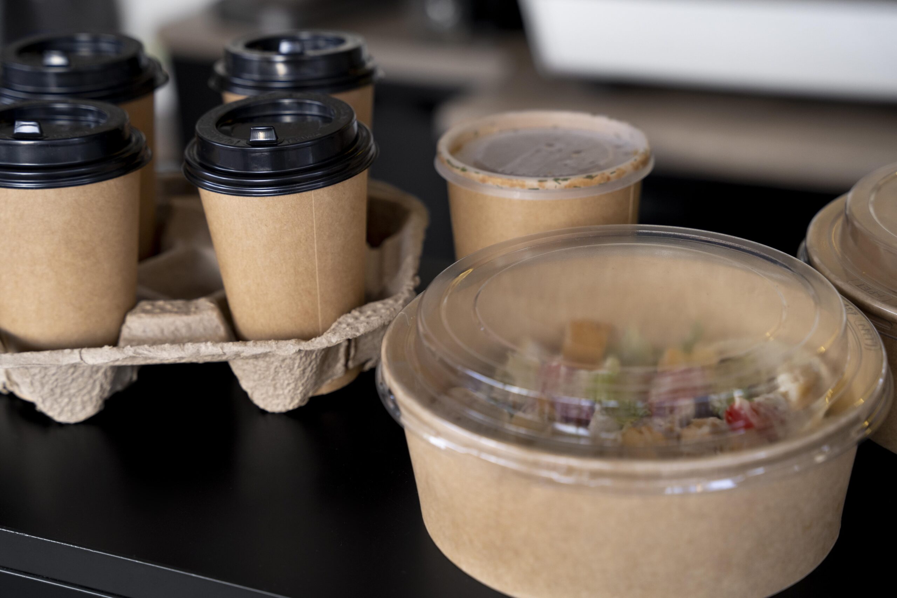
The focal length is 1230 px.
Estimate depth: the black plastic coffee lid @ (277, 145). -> 49.1 cm
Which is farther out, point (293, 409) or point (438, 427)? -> point (293, 409)
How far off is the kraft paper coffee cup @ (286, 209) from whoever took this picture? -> 50.2 cm
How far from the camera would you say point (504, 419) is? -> 44.2 cm
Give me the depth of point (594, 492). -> 42.1 cm
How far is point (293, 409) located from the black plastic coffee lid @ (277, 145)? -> 13.5 cm
